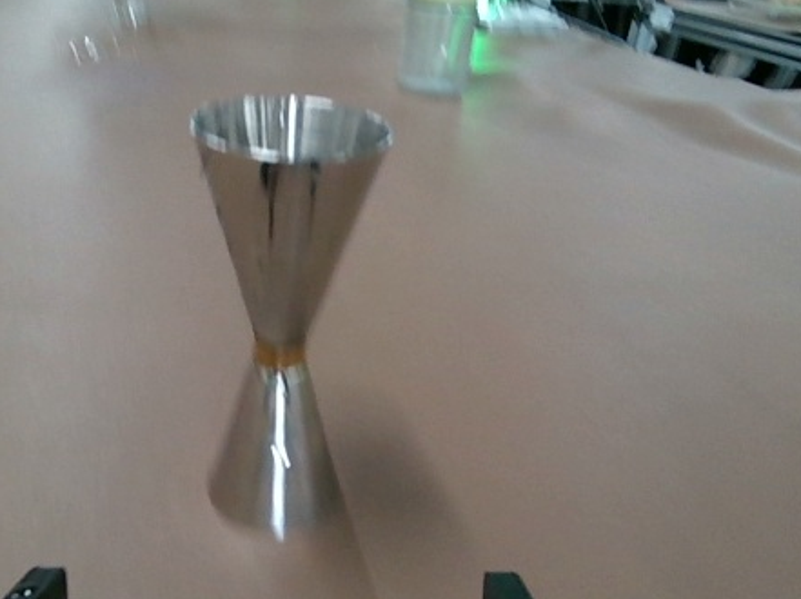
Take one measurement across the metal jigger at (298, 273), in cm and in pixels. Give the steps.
Real size: about 12.3 cm
Edges: (289, 96), (312, 522)
Apparent size = sqrt((312 - 289)^2 + (522 - 96)^2) = 427 px
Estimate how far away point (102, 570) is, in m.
0.190
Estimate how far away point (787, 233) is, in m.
0.447
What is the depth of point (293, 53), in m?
0.835
